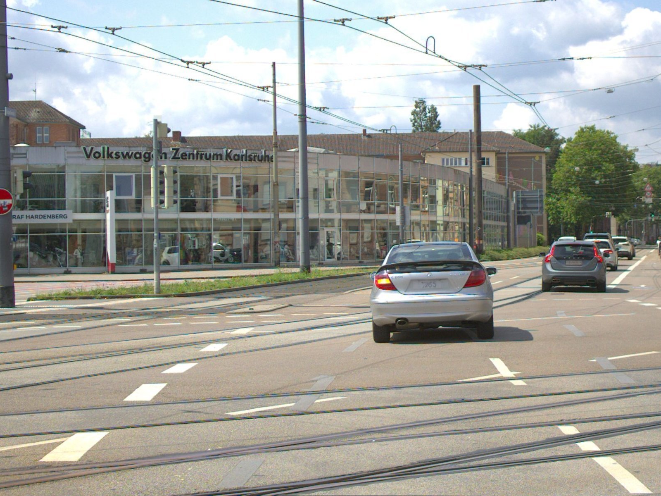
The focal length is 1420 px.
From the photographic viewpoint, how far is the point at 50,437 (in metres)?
10.6

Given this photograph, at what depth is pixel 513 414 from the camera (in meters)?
11.5

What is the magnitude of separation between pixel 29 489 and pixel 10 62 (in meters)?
25.4

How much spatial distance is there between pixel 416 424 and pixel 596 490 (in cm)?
321

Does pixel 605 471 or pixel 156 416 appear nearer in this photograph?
pixel 605 471

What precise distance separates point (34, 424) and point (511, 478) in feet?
14.6

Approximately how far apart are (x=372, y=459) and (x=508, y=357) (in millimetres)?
7662

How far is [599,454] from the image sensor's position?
31.1 ft

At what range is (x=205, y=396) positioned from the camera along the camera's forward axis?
1328 centimetres

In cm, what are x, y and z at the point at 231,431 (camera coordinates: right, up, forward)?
(-74, -137, 1065)

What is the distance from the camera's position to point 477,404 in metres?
12.3

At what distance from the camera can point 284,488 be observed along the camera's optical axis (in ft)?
27.4

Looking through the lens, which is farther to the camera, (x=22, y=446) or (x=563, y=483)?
(x=22, y=446)

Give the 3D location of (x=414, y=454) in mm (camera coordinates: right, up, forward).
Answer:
(562, -1372, 9463)

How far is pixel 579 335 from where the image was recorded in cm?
1963

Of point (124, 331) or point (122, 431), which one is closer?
point (122, 431)

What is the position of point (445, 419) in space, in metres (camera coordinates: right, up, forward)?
(0.92, -1.37, 11.37)

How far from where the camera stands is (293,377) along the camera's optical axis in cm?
1478

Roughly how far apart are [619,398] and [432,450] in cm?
362

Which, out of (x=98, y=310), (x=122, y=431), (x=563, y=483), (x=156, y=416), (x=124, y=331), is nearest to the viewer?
(x=563, y=483)

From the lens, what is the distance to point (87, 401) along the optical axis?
12.9 metres

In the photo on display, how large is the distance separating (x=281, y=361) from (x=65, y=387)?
3145 millimetres

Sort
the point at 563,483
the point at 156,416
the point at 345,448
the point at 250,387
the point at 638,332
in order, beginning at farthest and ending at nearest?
the point at 638,332, the point at 250,387, the point at 156,416, the point at 345,448, the point at 563,483
